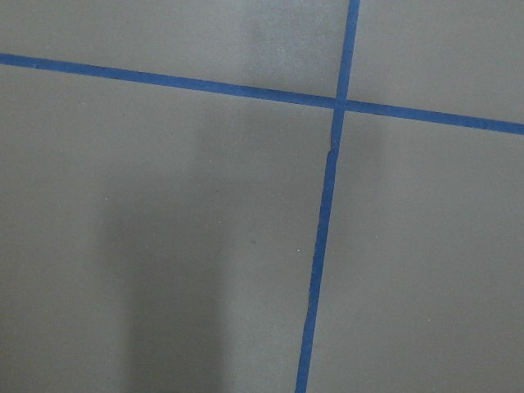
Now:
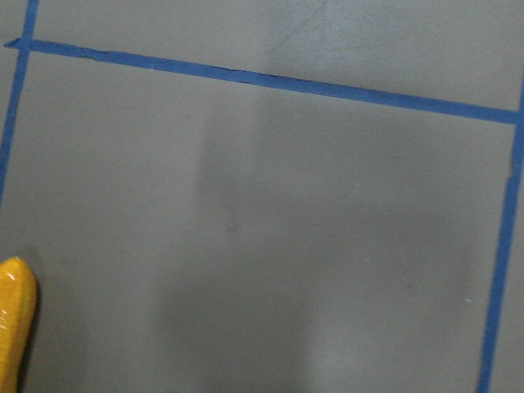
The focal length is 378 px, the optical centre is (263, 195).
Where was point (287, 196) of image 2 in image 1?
[153, 171]
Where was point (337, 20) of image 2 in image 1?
[190, 25]
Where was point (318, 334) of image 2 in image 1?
[182, 284]
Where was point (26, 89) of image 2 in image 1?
out of view
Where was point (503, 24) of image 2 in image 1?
[321, 28]
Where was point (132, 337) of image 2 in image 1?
[25, 296]
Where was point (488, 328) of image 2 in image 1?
[316, 271]
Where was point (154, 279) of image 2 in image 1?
[42, 246]
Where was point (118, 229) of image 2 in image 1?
[10, 205]
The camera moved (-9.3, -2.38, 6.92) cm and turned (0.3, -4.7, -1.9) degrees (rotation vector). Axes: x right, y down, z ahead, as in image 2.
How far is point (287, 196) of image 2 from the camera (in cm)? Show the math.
Match in image 1: (153, 171)
Lens distortion: small
Without the rotation = (153, 171) rotated by (-0.3, 4.7, 1.9) degrees = (187, 170)
Shift in x = 187 − 287 = -100 px
Pixels from centre = 187 − 263 = -76 px
Depth = (focal length × move right − pixels from centre × move ahead) ÷ shift = (378 × (-9.3) − (-76) × 6.92) ÷ (-100) = (-3515.4 − (-525.92)) ÷ (-100) = -2989.48 ÷ (-100) = 29.9 cm
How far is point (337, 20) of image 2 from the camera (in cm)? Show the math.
Match in image 1: (190, 25)
Lens distortion: small
Without the rotation = (190, 25) rotated by (-0.3, 4.7, 1.9) degrees = (227, 28)
Shift in x = 227 − 337 = -110 px
Pixels from centre = 227 − 263 = -36 px
Depth = (focal length × move right − pixels from centre × move ahead) ÷ shift = (378 × (-9.3) − (-36) × 6.92) ÷ (-110) = (-3515.4 − (-249.12)) ÷ (-110) = -3266.28 ÷ (-110) = 29.7 cm
